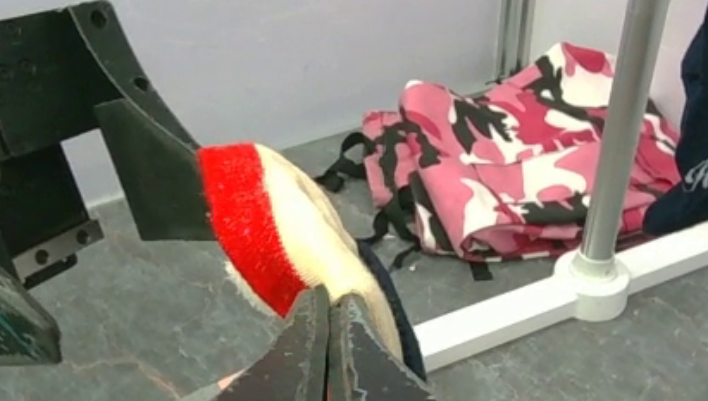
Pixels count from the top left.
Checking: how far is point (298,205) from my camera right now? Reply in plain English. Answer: It's roughly 155 millimeters from the lens.
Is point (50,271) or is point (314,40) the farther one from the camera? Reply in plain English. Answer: Looks like point (314,40).
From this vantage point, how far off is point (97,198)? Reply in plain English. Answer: Depth: 767 millimeters.
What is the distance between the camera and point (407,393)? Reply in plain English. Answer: That's 90 millimeters.
